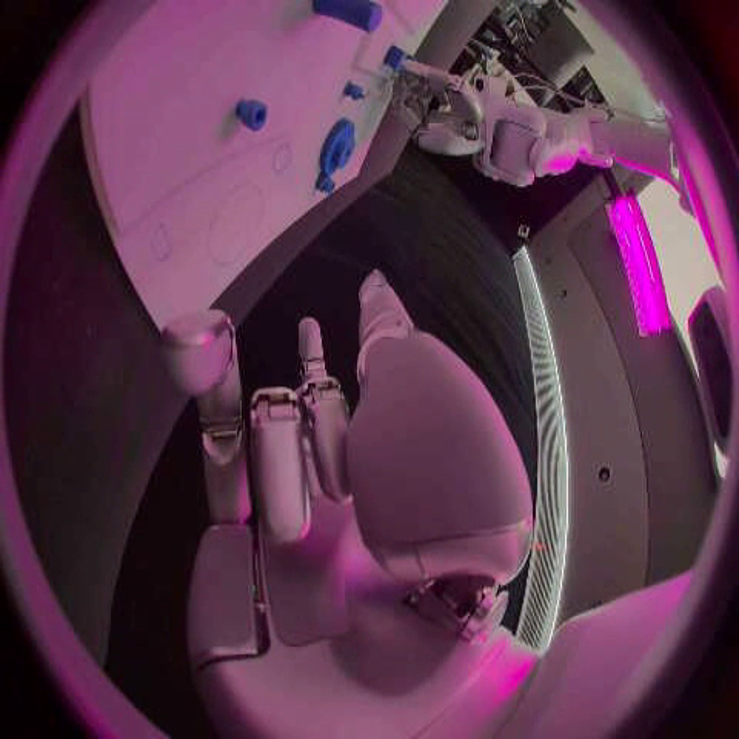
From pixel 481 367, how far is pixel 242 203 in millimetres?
1138

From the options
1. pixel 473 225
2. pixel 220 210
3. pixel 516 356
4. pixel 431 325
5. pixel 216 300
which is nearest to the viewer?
pixel 220 210

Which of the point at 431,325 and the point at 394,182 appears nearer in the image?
the point at 431,325

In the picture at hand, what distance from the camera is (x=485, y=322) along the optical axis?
3.864 ft

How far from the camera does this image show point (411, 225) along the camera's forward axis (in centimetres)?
118.2

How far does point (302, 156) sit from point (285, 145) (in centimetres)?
3.7

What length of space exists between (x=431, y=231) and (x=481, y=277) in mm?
479

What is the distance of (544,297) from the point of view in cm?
149.7

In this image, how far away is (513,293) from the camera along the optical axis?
1633 mm

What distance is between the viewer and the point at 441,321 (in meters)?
0.973

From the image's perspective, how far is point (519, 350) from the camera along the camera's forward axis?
129.6 centimetres

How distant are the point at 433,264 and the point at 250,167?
118.8cm

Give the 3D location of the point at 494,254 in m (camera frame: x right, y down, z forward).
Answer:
(1.347, -0.934, 1.749)

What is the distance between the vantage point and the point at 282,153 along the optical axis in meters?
0.135

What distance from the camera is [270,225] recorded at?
7.54 inches

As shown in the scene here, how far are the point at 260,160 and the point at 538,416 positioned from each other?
165.6 centimetres

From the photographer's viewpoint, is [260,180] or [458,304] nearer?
[260,180]

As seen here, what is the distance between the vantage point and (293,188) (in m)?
0.187

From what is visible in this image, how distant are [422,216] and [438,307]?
2.270ft

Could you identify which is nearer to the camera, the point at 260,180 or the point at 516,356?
the point at 260,180

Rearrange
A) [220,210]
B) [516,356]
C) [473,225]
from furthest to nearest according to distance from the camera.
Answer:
[473,225], [516,356], [220,210]

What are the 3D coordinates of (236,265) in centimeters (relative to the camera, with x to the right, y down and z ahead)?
(-12.5, -8.2, 17.3)

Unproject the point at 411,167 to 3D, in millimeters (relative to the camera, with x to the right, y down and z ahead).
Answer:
(482, -1603, 1654)
